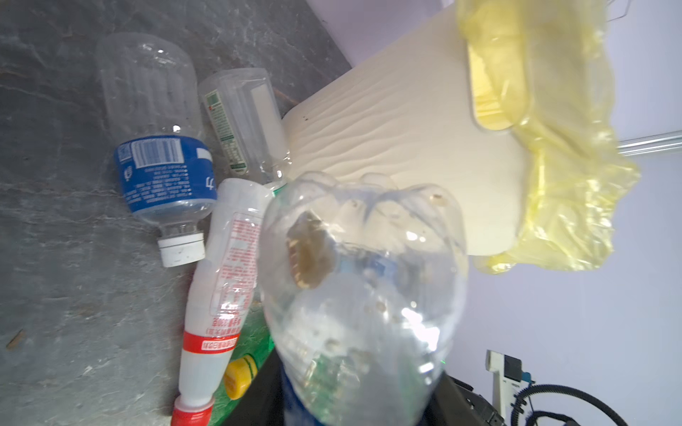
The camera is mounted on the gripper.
Work out whether pixel <119, 18> or pixel <629, 42> is the more distant one. Reply in plain English.
Of the two, pixel <119, 18> and pixel <629, 42>, the farther is pixel <629, 42>.
Estimate the distance that separates pixel <119, 18> and pixel <557, 233>. Answer in inches. No need to be exact. Reply in plain English.
The estimated distance from pixel <557, 233> to pixel <119, 18> is 15 inches.
Is pixel <292, 350> or pixel <185, 224> the nearer one? Reply in plain English.
Comparing how far pixel <292, 350> and pixel <185, 224> are from the camera, the nearer is pixel <292, 350>.
What's the depth of pixel <557, 233> in this frame in inches? No need to be exact. Reply in plain English.
Seen from the camera, pixel <557, 233> lies at a depth of 7 inches.
What depth does the camera see pixel <60, 412> at in inches? No need to be exact. Reply in plain English.
In this image, the depth of pixel <60, 412> is roughly 6 inches.
